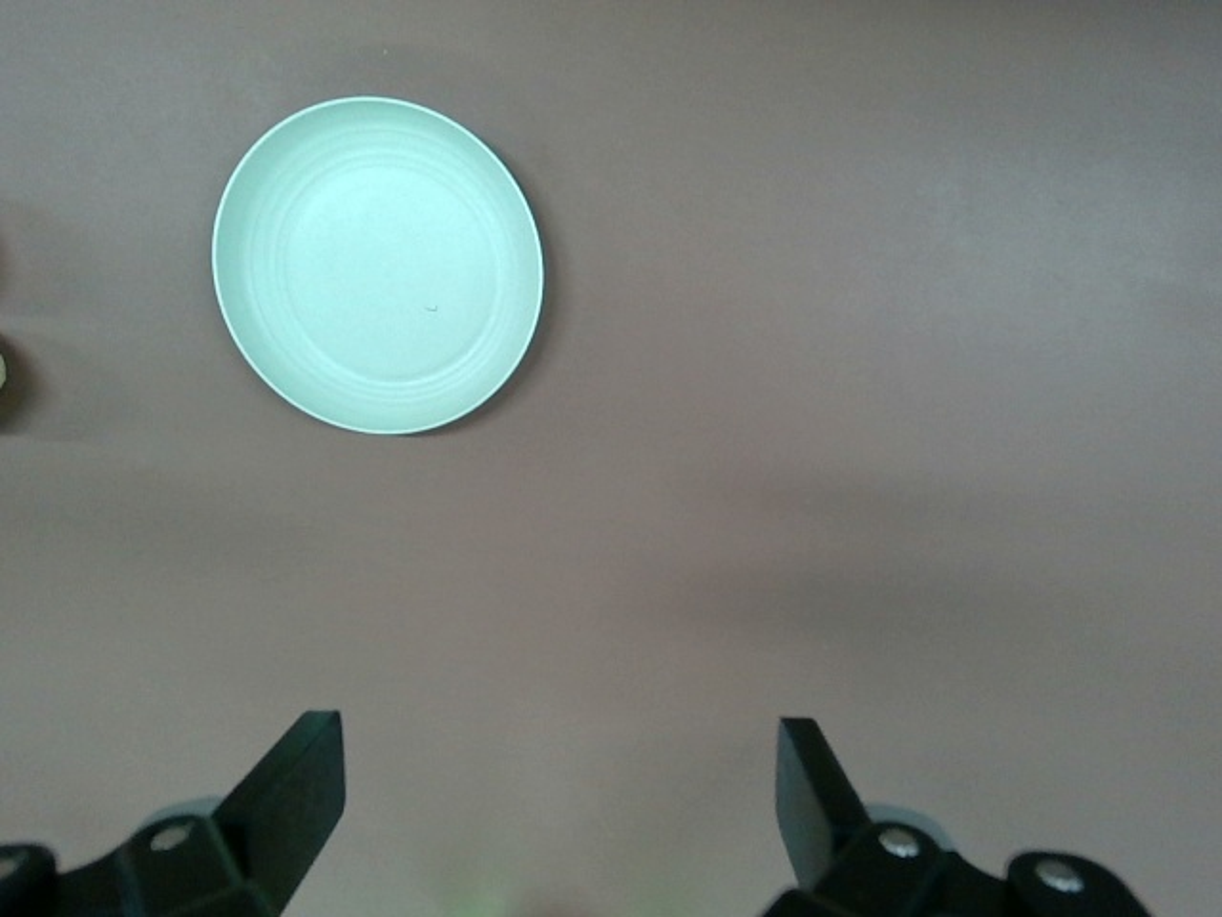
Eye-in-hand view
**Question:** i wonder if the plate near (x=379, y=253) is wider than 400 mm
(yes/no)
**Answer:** No

